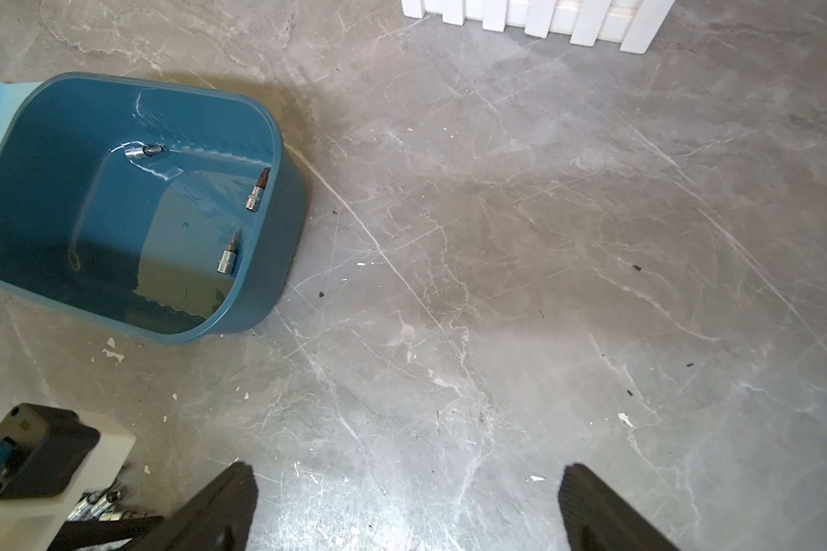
### Determine if the dark teal storage box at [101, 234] is positioned left of the end effector. Write 1 for yes and 0 for no.
1

### Give the along-axis distance from the fingertip plane to the dark teal storage box. Use a full sentence.
Projected onto the approach axis, the distance from the fingertips to the dark teal storage box comes to 23.4 centimetres.

